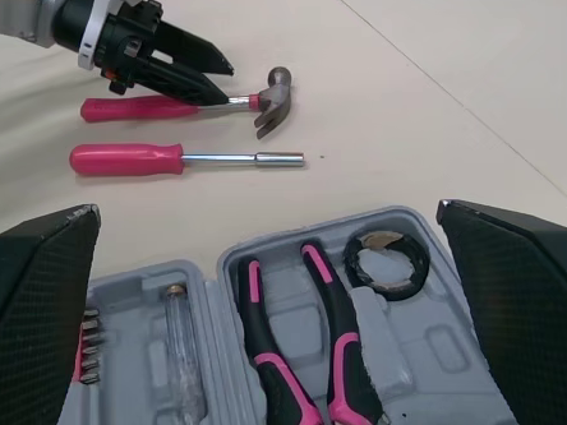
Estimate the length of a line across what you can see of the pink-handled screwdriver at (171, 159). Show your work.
Real size ~ 16.9 cm
Edge pixels: (69, 159), (303, 159)
Apparent size = 303 - 69 = 234 px
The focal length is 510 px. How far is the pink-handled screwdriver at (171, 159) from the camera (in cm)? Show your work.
Depth = focal length * real size / apparent size = 510 * 16.9 / 234 = 36.8 cm
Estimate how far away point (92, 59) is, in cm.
37.4
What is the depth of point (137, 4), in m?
0.375
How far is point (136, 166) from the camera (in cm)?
36.5
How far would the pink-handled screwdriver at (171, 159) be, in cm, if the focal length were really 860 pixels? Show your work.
Depth = focal length * real size / apparent size = 860 * 16.9 / 234 = 62.1 cm
